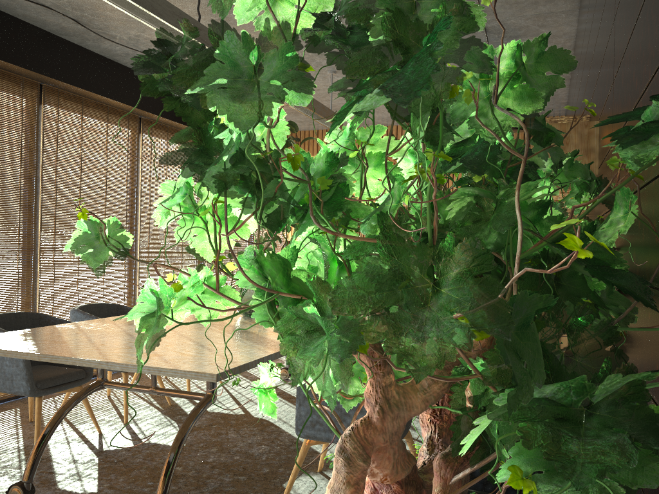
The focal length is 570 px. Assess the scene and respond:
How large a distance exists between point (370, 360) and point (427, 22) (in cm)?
37

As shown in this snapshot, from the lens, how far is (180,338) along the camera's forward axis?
3533mm

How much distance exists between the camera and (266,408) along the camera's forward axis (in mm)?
1383

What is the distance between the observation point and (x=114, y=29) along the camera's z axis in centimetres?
529

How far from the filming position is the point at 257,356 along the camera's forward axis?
3004mm

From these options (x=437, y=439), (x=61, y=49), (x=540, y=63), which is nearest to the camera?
(x=540, y=63)

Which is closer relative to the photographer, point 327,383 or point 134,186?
point 327,383

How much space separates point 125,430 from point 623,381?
478 cm

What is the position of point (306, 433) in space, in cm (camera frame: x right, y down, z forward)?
(-13, 106, 322)

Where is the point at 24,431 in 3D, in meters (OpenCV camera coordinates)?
(-2.41, 1.46, 4.51)

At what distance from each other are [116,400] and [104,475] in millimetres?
1871

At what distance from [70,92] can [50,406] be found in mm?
3154

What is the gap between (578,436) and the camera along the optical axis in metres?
0.41

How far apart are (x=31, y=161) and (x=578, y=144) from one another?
5.00 m

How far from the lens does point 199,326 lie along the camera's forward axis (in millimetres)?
4061

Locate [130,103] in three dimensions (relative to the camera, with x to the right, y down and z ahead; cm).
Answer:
(-225, -163, 645)

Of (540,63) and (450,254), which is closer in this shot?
(450,254)

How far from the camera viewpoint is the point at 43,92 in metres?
5.64

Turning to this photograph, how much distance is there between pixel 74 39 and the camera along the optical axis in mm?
5583

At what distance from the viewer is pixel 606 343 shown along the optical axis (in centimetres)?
47

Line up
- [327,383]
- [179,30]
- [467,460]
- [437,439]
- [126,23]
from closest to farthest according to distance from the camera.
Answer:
[327,383]
[467,460]
[437,439]
[179,30]
[126,23]

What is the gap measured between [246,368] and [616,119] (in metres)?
2.47
